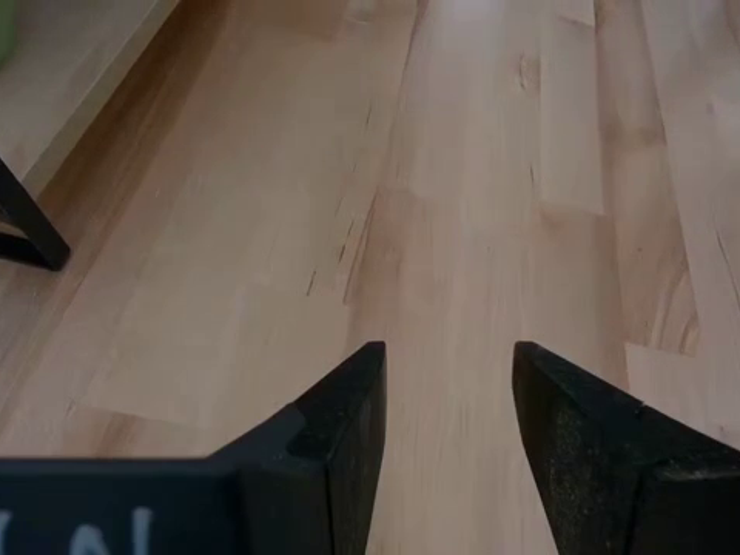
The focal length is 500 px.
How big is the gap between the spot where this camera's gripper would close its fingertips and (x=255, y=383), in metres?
0.123

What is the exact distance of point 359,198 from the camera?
0.262 m

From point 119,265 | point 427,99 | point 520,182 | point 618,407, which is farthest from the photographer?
point 427,99

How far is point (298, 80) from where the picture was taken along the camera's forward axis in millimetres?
296

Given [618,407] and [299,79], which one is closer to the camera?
[618,407]

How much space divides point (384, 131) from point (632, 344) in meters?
0.177

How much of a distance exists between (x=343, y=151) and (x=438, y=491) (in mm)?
178

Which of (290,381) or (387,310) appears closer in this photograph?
(290,381)

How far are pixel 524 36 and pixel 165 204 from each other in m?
0.273

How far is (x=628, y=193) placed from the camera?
29.3 centimetres

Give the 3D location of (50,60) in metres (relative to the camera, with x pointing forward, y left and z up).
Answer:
(0.214, 0.130, 0.088)

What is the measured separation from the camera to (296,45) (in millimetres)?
310

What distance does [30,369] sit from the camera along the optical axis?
20.1cm

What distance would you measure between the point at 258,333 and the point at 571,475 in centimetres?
16.5

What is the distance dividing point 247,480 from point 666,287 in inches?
11.25

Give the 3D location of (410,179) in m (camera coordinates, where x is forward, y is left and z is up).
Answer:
(0.273, -0.023, 0.053)

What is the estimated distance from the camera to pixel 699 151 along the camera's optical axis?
32.2 cm

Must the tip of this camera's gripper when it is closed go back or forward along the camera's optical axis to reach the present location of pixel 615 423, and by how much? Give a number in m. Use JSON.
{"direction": "back", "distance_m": 0.042}

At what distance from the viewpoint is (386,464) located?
0.201m

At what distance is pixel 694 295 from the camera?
26.4 cm

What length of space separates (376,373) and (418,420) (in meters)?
0.131

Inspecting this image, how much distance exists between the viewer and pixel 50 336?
0.208 metres

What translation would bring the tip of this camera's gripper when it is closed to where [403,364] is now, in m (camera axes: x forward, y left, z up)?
(0.114, 0.004, -0.019)

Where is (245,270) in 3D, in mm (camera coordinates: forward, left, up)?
(233, 56, 3)

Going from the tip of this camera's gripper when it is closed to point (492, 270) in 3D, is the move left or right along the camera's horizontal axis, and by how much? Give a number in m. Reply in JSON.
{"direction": "right", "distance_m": 0.044}

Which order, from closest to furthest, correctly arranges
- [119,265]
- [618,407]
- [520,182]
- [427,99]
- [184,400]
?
[618,407]
[184,400]
[119,265]
[520,182]
[427,99]
